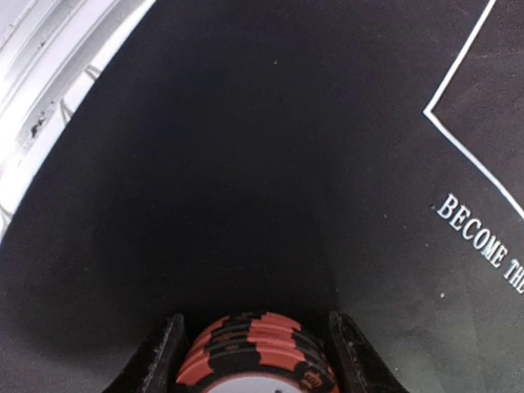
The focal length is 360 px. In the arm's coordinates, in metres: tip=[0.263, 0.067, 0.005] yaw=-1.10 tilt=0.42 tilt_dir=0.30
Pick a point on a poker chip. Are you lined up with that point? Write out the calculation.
Poker chip: pixel (254, 359)
Going straight down, the gripper lands at: (256, 332)
Error right in the picture ~ -0.002 m
Error up in the picture ~ 0.005 m (as if seen from straight overhead; perspective puts the point's pixel below the landing spot)
Picture right, in the arm's axes = (cos(yaw), sin(yaw)) = (cos(-1.10), sin(-1.10)) = (0.454, -0.891)
Picture up, in the arm's axes = (-sin(yaw), cos(yaw)) = (0.891, 0.454)
Move = error right * picture right + error up * picture up = -0.002 * (0.454, -0.891) + 0.005 * (0.891, 0.454) = (0.004, 0.004) m
New position = tip + move = (0.263, 0.067) + (0.004, 0.004) = (0.267, 0.071) m
Distance to move = sqrt(0.004**2 + 0.004**2) = 0.006 m
Lined up (within 0.02 m)? 0.006 < 0.02, so yes
